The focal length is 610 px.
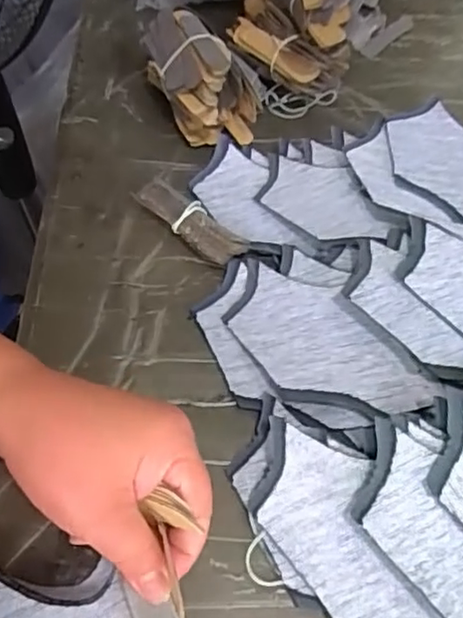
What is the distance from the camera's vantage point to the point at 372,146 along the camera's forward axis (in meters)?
0.467

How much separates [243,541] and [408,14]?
0.564m

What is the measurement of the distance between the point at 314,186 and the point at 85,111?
0.215 m

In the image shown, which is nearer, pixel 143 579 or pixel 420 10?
pixel 143 579

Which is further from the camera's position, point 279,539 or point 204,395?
point 204,395

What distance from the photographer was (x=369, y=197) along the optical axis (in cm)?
43.9

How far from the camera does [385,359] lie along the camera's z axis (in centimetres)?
36.8

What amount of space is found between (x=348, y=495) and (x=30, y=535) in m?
0.167

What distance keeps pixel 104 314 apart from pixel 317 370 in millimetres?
144

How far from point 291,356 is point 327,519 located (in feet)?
0.321

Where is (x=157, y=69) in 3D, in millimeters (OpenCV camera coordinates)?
(-65, -206, 509)

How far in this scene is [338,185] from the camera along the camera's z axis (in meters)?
0.456

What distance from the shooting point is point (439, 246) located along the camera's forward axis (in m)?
0.394

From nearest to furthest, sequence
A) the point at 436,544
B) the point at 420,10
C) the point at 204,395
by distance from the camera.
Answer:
the point at 436,544 < the point at 204,395 < the point at 420,10

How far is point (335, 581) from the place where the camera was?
30.8 cm

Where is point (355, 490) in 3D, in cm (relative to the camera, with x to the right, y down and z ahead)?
(6.3, 9.3, 32.4)

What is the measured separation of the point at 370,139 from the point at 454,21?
0.864 feet

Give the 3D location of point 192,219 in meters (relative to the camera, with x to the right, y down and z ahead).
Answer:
(-0.029, -0.065, 0.433)

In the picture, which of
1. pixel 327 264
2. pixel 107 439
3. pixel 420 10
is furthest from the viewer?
pixel 420 10

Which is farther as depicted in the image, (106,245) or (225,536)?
(106,245)

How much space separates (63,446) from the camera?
0.851 feet

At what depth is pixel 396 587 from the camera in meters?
0.305

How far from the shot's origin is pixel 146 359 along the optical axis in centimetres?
38.5
